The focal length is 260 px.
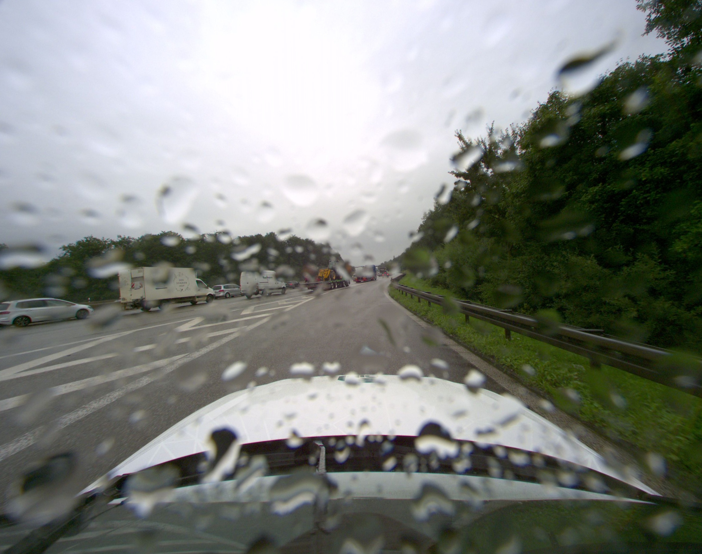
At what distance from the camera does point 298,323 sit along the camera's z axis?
8.76 meters

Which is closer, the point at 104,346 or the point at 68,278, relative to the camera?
the point at 104,346

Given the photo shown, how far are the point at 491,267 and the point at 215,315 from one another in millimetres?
14658

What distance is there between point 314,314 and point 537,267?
885 cm

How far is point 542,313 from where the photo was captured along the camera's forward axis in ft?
33.6

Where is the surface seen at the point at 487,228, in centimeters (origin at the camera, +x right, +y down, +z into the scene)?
(915, -322, 1829)

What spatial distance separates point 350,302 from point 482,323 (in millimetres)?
9189

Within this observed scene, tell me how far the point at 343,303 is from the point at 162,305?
46.4 feet

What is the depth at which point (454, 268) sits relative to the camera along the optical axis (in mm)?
18871

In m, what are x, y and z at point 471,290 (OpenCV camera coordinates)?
(7.37, 0.95, 16.69)

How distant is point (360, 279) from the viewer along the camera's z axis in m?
51.9

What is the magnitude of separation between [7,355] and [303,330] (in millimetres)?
7204

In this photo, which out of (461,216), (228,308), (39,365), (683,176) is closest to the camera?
(39,365)

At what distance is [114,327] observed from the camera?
10282 mm

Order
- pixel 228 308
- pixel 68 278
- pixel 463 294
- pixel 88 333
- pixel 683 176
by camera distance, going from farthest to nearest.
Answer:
pixel 68 278 → pixel 463 294 → pixel 228 308 → pixel 88 333 → pixel 683 176

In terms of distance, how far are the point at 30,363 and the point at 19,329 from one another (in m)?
15.8

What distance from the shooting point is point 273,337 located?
6.63 meters

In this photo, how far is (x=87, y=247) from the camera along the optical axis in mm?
78733

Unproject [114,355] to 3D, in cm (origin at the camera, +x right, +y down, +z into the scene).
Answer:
(-509, 166, 554)

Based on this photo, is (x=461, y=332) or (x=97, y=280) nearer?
(x=461, y=332)

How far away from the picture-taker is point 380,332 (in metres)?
7.12

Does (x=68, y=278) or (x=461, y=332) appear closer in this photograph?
(x=461, y=332)

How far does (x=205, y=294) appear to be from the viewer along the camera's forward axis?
2314cm
